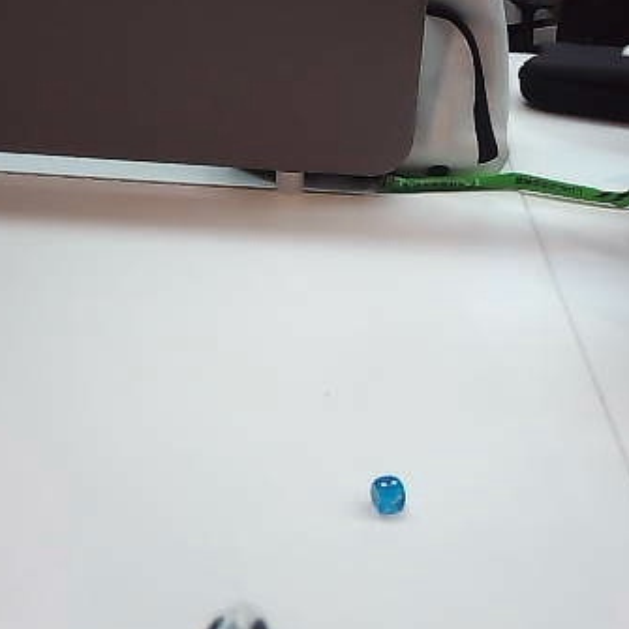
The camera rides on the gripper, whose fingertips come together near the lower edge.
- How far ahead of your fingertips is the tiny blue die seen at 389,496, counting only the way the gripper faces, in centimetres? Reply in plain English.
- The gripper's remaining advance to be level with the tiny blue die seen at 389,496 is 19.7 centimetres.
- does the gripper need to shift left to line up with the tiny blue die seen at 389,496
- no
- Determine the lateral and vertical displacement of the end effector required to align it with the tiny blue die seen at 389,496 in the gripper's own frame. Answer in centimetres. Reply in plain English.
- To line the gripper up with the tiny blue die seen at 389,496 in its own frame, it should move 3.4 centimetres to the right and 17.8 centimetres down.
